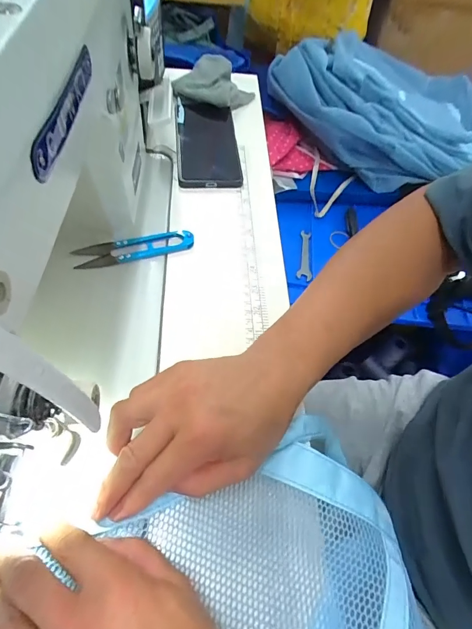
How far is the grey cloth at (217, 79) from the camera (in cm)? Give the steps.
Endpoints: (173, 93), (253, 93)
Physical span: about 11.4 cm
Span in the image = 253 - 173 = 80 px
Focal length: about 380 px
Distance = focal length * physical span / span in the image = 380 * 11.4 / 80 = 54.1 cm
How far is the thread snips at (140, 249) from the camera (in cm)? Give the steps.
Endpoints: (74, 255), (193, 234)
Physical span: about 12.2 cm
Span in the image = sqrt((193 - 74)^2 + (255 - 234)^2) = 121 px
Distance = focal length * physical span / span in the image = 380 * 12.2 / 121 = 38.3 cm
